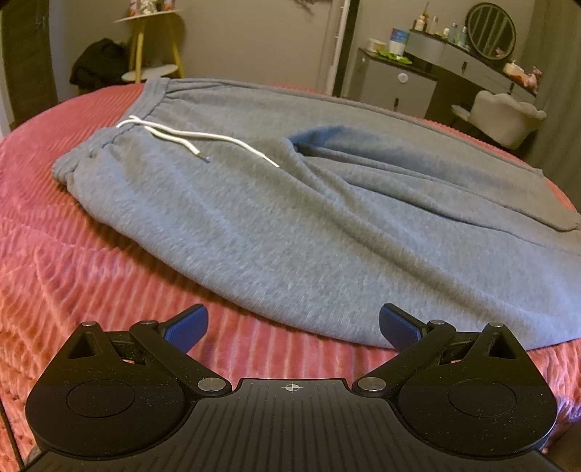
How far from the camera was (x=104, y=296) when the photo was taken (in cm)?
17.0

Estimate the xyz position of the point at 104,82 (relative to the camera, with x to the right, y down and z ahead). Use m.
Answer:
(-1.311, -1.122, 1.330)

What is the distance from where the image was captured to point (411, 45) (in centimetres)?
128.2

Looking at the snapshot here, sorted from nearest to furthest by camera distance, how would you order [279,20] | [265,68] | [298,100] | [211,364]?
[211,364] → [298,100] → [279,20] → [265,68]

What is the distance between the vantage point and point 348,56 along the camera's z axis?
1.38 metres

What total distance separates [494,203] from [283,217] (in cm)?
32.3

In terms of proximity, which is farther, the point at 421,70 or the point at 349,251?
the point at 421,70

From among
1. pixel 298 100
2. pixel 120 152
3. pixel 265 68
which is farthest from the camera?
pixel 265 68

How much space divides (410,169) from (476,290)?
0.605ft

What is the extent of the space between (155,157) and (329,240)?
20.8cm

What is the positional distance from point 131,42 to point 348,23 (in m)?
1.58

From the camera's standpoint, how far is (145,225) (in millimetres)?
187

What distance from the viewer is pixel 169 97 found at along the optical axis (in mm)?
399

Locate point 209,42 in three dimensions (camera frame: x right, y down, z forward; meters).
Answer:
(-0.603, -1.483, 1.554)

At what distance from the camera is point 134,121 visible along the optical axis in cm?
32.4

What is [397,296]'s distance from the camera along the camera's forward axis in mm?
197

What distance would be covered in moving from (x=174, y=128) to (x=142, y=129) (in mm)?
47

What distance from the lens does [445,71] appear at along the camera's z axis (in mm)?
1204

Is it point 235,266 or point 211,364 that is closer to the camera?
point 211,364

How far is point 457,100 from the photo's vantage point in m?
1.33

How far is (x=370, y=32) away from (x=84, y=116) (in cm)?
179.5

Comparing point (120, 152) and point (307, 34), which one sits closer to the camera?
point (120, 152)

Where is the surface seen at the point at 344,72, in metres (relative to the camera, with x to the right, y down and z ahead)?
(0.342, -1.074, 1.463)
